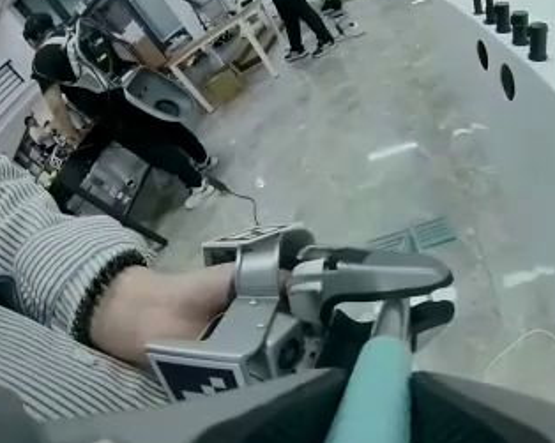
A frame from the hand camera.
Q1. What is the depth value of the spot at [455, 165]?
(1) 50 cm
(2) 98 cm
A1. (2) 98 cm

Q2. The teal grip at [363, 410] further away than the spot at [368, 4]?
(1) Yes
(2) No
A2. (2) No

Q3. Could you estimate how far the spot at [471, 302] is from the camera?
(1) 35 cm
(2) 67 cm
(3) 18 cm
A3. (2) 67 cm

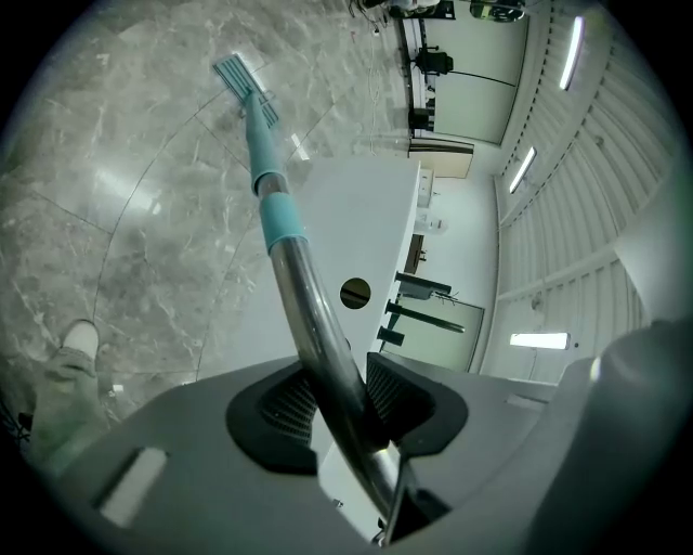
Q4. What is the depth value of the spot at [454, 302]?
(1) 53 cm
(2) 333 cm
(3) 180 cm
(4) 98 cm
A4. (2) 333 cm

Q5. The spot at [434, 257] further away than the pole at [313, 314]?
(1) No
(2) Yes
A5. (2) Yes

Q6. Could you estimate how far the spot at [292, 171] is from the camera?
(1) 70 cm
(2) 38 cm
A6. (1) 70 cm

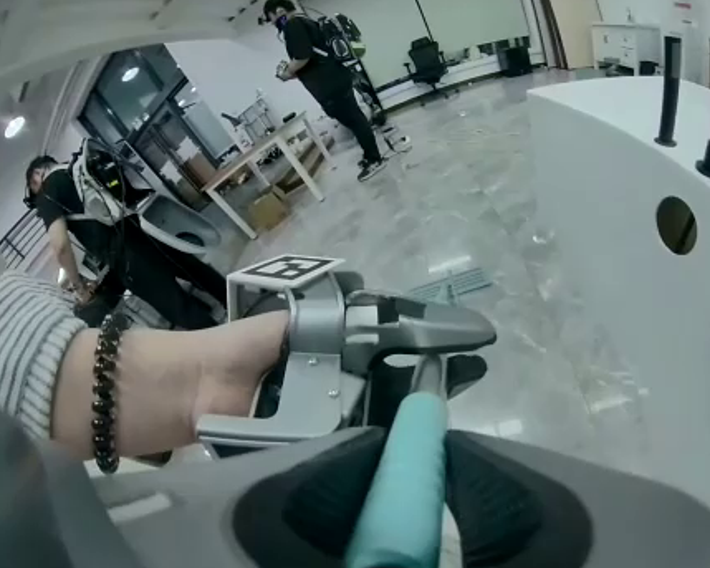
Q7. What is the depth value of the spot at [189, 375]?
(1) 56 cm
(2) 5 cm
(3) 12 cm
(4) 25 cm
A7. (3) 12 cm

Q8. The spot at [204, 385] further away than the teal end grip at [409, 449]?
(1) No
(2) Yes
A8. (2) Yes

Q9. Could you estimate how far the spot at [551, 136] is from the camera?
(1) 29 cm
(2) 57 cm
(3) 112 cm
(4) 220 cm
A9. (2) 57 cm

